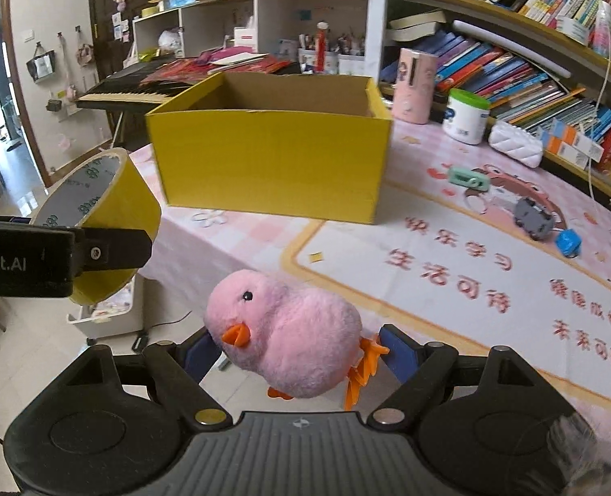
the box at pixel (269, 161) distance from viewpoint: 28.0 centimetres.
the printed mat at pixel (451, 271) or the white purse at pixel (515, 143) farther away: The white purse.
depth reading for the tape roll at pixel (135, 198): 13.8 centimetres.
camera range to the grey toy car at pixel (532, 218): 31.8 centimetres.
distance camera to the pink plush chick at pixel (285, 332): 10.6 centimetres.
